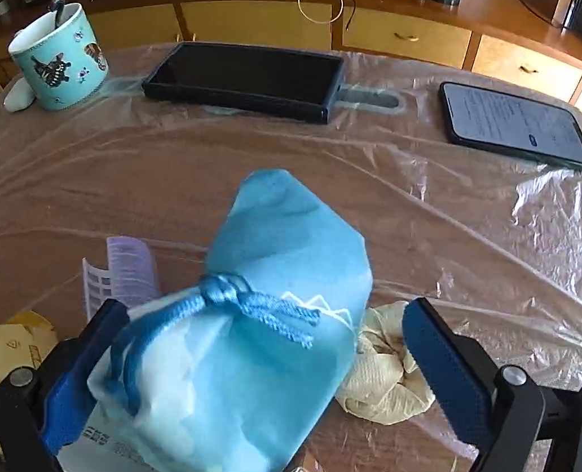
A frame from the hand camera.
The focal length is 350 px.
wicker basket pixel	Not found
